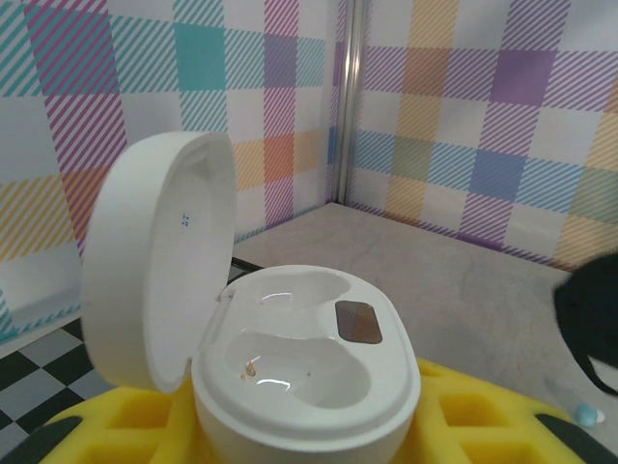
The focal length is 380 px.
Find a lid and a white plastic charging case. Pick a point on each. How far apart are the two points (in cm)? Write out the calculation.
Lid: at (145, 321), depth ~ 5.0 cm
White plastic charging case: at (361, 396), depth ~ 5.9 cm
Difference across the image ~ 3.3 cm
Depth difference = 5.9 - 5.0 = 0.9 cm
Straight-line distance = sqrt(difference across the image**2 + depth difference**2) = sqrt(3.3**2 + 0.9**2) = 3.4 cm
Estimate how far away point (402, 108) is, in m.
0.807
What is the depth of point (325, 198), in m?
0.932
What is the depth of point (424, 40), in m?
0.739
